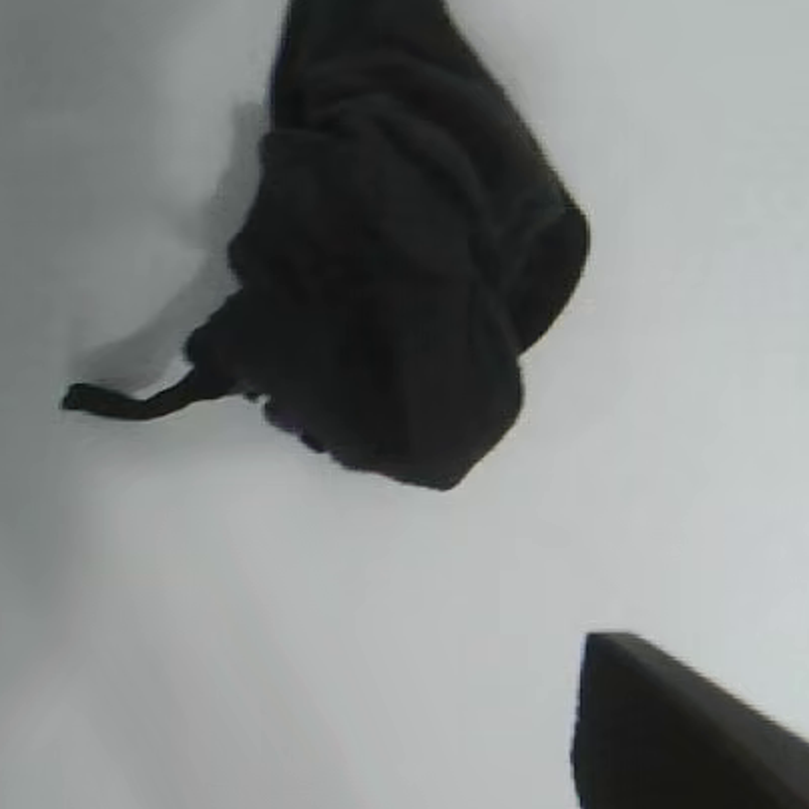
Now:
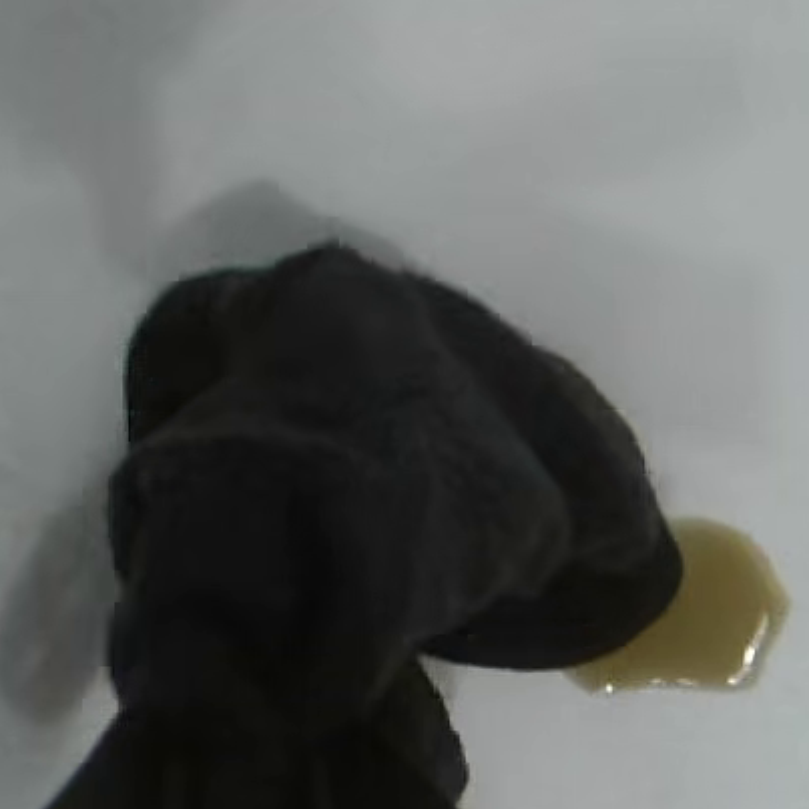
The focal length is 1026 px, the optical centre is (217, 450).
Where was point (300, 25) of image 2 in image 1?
out of view
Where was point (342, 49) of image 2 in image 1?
out of view
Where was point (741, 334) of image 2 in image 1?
out of view
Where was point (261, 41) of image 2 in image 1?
out of view
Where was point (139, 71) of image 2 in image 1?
out of view
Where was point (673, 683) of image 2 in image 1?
out of view
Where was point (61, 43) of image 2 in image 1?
out of view
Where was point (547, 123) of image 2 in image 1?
out of view
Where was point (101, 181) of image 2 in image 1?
out of view
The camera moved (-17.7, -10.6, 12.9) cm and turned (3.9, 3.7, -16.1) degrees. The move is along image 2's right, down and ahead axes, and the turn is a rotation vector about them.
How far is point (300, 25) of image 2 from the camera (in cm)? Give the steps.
Match in image 1: out of view, so can't triangulate
Depth ~ 18.3 cm
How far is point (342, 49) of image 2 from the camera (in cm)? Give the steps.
Match in image 1: out of view, so can't triangulate
Depth ~ 18.1 cm
